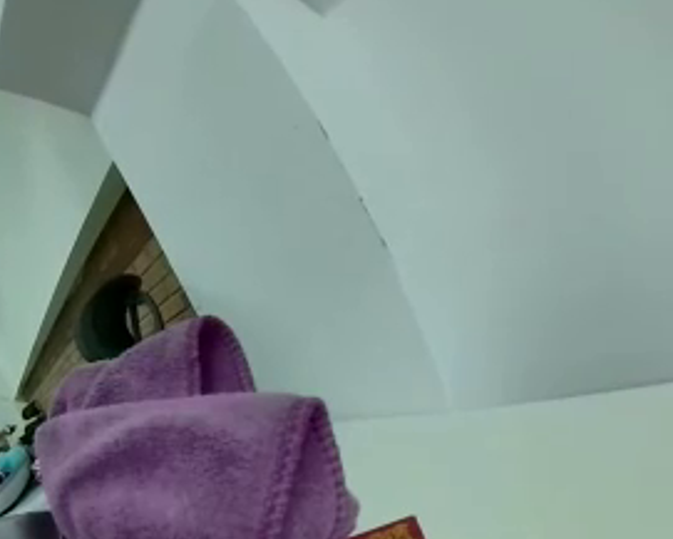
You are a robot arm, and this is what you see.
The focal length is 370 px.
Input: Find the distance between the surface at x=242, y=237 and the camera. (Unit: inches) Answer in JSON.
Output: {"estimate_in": 21.5}
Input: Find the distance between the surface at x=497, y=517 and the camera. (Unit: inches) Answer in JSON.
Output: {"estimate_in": 10.0}
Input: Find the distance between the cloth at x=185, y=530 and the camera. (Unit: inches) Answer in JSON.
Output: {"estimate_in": 2.6}
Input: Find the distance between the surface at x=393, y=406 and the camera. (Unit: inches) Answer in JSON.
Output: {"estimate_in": 19.1}
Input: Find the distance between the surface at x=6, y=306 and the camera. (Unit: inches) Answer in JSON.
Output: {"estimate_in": 71.3}
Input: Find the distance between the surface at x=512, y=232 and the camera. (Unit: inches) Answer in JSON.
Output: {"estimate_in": 14.6}
